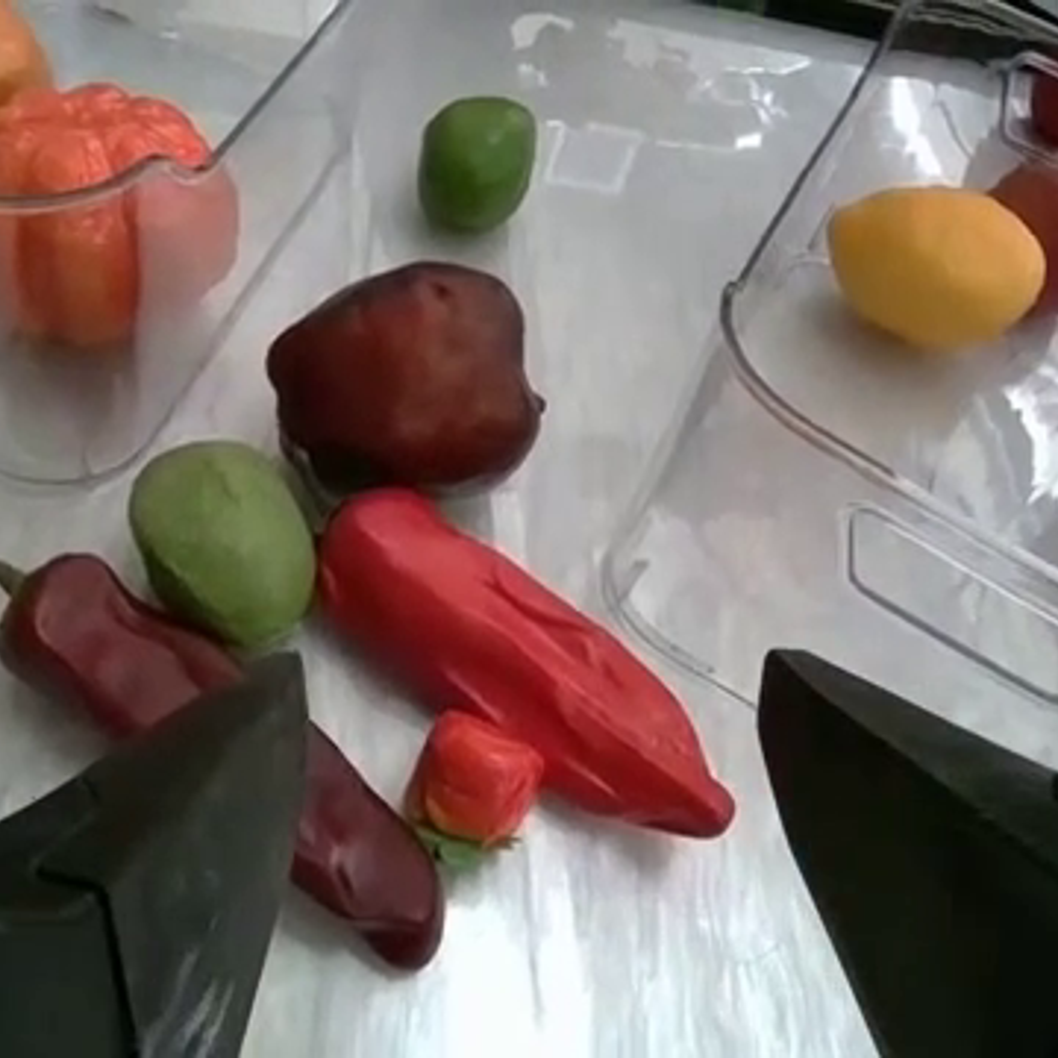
Please work out how wide the maroon fruit is. I need it in metres.
Roughly 0.069 m
What's the length of the vector from the red pepper seen at (x=506, y=662) to the dark maroon pepper seen at (x=107, y=653), in metres?
Roughly 0.095 m
